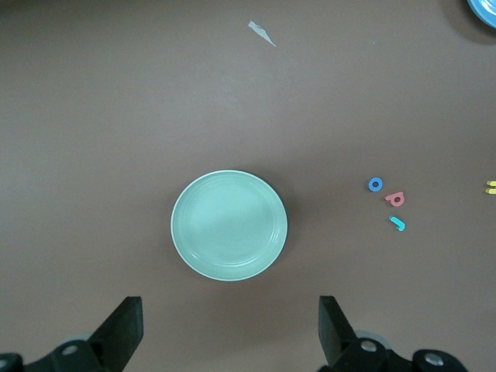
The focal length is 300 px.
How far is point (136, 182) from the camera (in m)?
0.52
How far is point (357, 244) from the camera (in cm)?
55.2
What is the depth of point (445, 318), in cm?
58.9
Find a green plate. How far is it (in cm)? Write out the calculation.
Location: (229, 220)
Endpoints: (171, 225), (287, 225)
Span in pixels = 287 - 171 = 116 px
Physical span ≈ 19.8 cm
Distance = focal length × physical span / span in pixels = 300 × 19.8 / 116 = 51.2 cm
